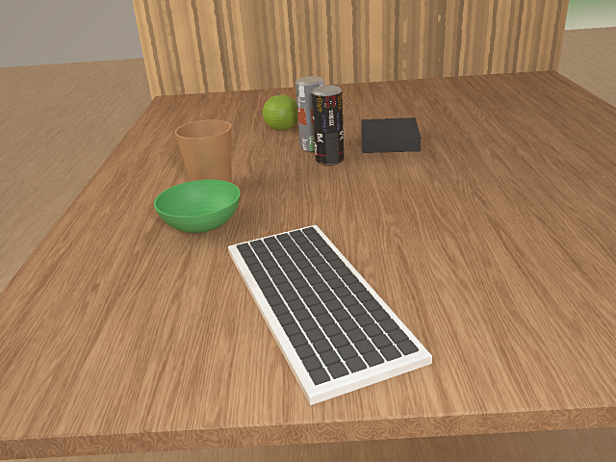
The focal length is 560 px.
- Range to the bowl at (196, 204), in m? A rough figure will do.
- 0.88 metres
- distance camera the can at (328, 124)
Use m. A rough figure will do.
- 0.98 metres
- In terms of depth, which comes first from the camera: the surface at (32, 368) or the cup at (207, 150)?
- the surface at (32, 368)
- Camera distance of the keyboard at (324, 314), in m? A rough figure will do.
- 0.61 metres
